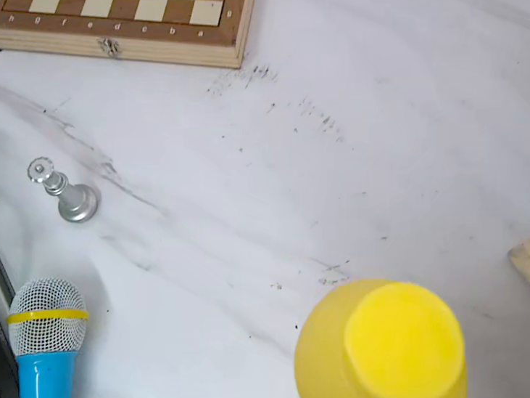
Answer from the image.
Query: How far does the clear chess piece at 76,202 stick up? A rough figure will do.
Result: 65 mm
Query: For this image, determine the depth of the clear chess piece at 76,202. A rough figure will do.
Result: 383 mm
